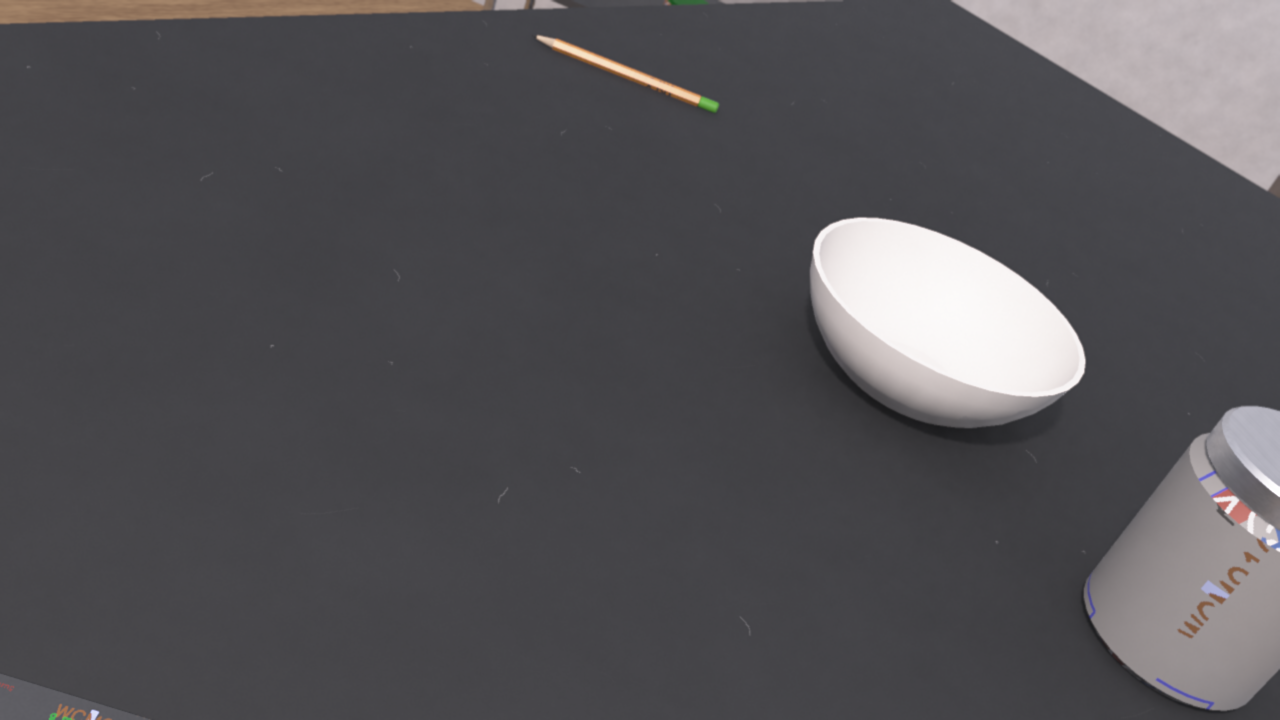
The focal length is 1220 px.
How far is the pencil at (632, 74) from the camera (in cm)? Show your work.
Actual span ≈ 14.1 cm
Opposite edges: (532, 35), (717, 108)
Span in the image = √((717 - 532)² + (108 - 35)²) = 199 px
Distance = focal length · actual span / span in the image = 1220 · 14.1 / 199 = 86.4 cm
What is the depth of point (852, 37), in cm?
111.9
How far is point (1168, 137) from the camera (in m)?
1.193
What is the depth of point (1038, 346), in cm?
66.9
